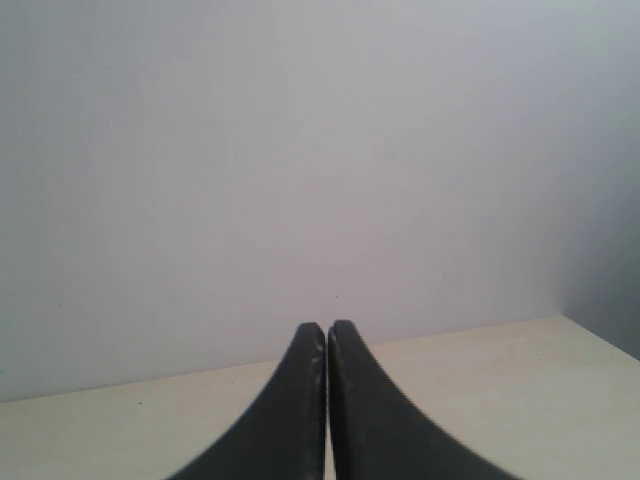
the spot at (285, 92) range from camera - 60.6 cm.
the plain pale wall at (300, 150) depth - 63.4 cm.
estimated depth of the spot at (345, 182) - 65.7 cm.
distance between the spot at (345, 182) and the plain pale wall at (300, 150) - 7.5 cm.
measured depth of the spot at (18, 38) - 55.2 cm.
d(the spot at (579, 65), the spot at (419, 220)) - 28.5 cm.
closer: the spot at (419, 220) or the spot at (224, 428) - The spot at (224, 428).
the spot at (579, 65) camera depth - 64.7 cm.
